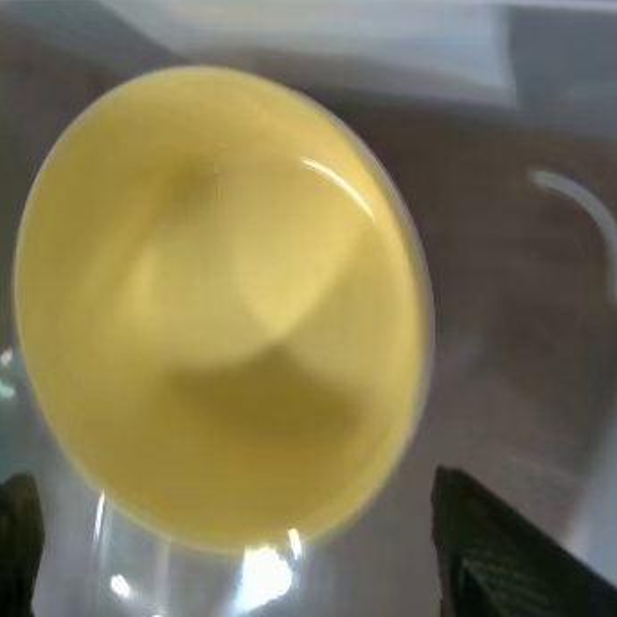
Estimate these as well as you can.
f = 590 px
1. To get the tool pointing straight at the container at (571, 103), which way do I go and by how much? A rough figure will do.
right 0.09 meters and up 0.05 meters
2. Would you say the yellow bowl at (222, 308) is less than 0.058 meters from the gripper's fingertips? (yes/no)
no
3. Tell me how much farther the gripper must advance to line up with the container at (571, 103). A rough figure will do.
0.08 meters
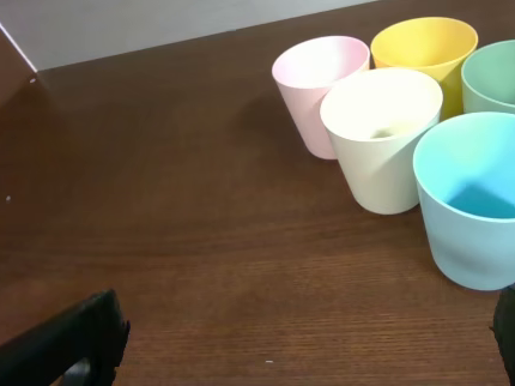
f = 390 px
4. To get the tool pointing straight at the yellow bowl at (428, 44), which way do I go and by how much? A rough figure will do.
right 0.09 meters and up 0.02 meters
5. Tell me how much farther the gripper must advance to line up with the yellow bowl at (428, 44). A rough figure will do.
0.26 meters
